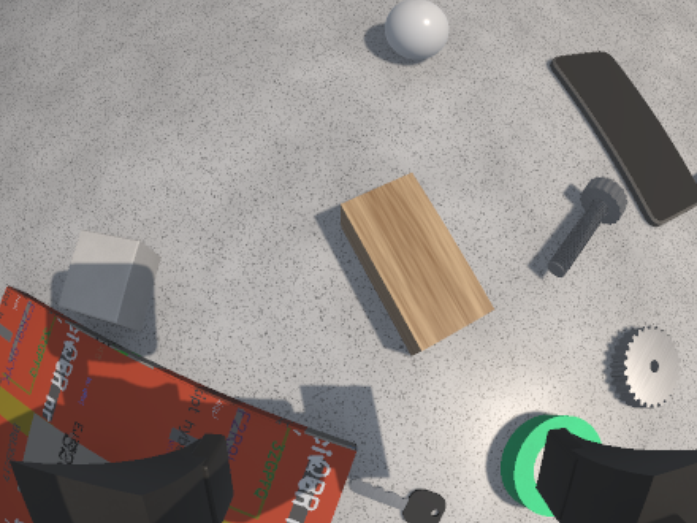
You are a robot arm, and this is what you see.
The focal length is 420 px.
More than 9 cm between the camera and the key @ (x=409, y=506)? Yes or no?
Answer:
Yes.
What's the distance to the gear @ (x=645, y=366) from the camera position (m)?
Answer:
0.19 m.
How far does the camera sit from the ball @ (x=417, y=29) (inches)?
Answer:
9 in.
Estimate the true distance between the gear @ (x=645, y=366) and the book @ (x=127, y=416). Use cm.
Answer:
28 cm.
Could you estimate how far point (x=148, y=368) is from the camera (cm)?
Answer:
18 cm.
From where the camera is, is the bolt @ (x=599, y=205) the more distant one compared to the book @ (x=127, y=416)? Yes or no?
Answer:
Yes.
